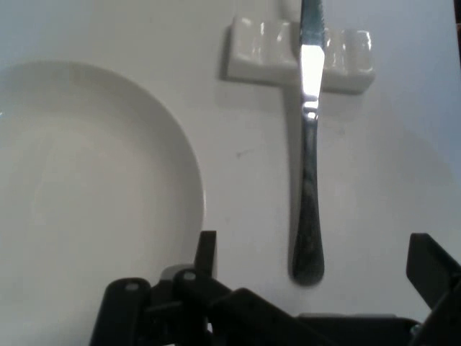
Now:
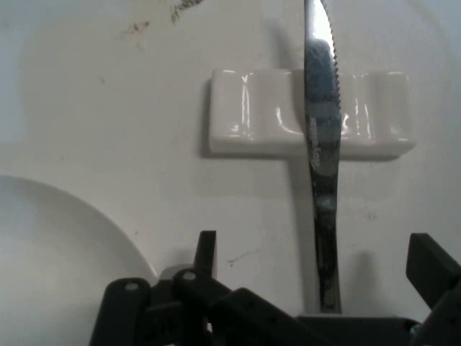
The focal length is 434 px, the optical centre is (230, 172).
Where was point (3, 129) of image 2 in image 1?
[72, 43]
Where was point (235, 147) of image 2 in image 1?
[247, 70]
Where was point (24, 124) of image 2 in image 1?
[89, 42]
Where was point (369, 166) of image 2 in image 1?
[342, 98]
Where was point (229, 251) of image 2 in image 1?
[237, 146]
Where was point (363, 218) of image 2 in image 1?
[335, 133]
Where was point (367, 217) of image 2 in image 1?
[338, 132]
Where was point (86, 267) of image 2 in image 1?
[132, 142]
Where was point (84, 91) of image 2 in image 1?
[135, 24]
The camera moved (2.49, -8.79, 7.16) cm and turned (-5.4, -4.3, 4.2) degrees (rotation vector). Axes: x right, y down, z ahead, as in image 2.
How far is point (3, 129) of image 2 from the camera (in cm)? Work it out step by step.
Same point in image 1: (72, 43)
Lens distortion: small
Corrected for the turn = (72, 43) rotated by (5.4, 4.3, -4.2) degrees = (93, 12)
Disparity in y = 12 − 129 = -117 px
Pixels from centre = 12 − 172 = -160 px
Depth = (focal length × move down − pixels from centre × move ahead) / disparity = (434 × (-8.79) − (-160) × 7.16) / (-117) = (-3814.86 − (-1145.6)) / (-117) = -2669.26 / (-117) = 22.8 cm
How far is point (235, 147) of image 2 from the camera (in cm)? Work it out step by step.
Same point in image 1: (247, 70)
Lens distortion: small
Corrected for the turn = (247, 70) rotated by (5.4, 4.3, -4.2) degrees = (271, 23)
Disparity in y = 23 − 147 = -124 px
Pixels from centre = 23 − 172 = -149 px
Depth = (focal length × move down − pixels from centre × move ahead) / disparity = (434 × (-8.79) − (-149) × 7.16) / (-124) = (-3814.86 − (-1066.84)) / (-124) = -2748.02 / (-124) = 22.2 cm
